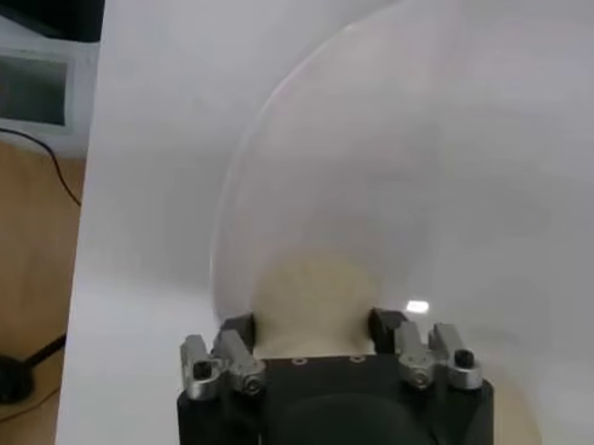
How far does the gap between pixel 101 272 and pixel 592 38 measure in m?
0.326

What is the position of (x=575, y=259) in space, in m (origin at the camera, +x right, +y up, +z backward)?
(0.170, -0.023, -0.243)

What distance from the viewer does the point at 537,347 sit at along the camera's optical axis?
24.3 centimetres

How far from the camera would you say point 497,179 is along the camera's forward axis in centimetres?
24.4

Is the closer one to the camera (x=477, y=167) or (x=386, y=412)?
(x=386, y=412)

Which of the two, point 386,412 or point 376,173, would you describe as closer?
point 386,412

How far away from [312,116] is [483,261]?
0.137 meters

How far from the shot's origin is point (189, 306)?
0.252 meters

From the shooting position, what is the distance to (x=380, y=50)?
23.2 cm

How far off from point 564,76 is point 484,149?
60 millimetres

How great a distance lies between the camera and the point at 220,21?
25.4 cm

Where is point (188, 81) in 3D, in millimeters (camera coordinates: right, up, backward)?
(-69, 89, -253)

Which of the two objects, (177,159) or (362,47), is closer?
(362,47)

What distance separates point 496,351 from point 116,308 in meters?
0.240

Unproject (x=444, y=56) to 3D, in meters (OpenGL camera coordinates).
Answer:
(0.087, 0.098, -0.236)

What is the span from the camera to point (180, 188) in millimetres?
253

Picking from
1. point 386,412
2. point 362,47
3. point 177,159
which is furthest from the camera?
point 177,159

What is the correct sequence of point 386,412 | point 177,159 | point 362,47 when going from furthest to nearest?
1. point 177,159
2. point 362,47
3. point 386,412

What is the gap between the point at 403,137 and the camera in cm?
24.4

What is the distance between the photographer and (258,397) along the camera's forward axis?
14.2cm

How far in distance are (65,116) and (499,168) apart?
795 millimetres

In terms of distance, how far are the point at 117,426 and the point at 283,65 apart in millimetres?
253

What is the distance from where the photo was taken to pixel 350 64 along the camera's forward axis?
0.763 ft
